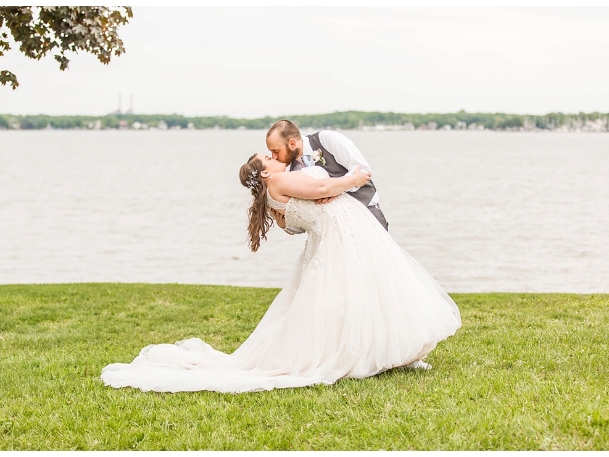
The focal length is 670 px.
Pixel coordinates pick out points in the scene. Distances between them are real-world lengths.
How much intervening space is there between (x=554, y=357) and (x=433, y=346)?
141 centimetres

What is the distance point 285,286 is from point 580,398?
2759mm

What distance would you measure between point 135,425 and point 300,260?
2.20 metres

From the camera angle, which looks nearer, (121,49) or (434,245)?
(121,49)

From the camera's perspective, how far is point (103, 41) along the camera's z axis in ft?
27.3

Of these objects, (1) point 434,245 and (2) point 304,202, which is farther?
(1) point 434,245

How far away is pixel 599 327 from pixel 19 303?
26.2 ft

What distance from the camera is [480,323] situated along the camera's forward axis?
8.47 metres

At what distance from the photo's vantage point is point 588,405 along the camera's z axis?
4777 millimetres

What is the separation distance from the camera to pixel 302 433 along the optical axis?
4.64 m

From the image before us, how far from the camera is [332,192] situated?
19.4 ft

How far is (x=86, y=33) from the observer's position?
316 inches

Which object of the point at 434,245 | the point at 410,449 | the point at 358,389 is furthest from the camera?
the point at 434,245

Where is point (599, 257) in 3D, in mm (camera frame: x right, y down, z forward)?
(9066, 901, 20783)

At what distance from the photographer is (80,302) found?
402 inches

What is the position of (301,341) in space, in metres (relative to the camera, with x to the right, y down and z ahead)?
(-0.03, 0.99, 5.86)

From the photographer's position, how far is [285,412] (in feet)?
16.4

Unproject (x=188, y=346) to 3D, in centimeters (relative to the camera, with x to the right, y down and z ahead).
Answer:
(-121, 123, 695)

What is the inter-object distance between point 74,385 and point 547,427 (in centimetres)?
394

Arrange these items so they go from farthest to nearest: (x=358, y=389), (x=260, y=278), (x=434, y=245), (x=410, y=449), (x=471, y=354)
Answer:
(x=434, y=245)
(x=260, y=278)
(x=471, y=354)
(x=358, y=389)
(x=410, y=449)

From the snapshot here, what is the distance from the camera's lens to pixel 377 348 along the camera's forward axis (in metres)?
5.74

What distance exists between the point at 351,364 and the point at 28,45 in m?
5.76

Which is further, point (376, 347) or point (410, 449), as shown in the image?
point (376, 347)
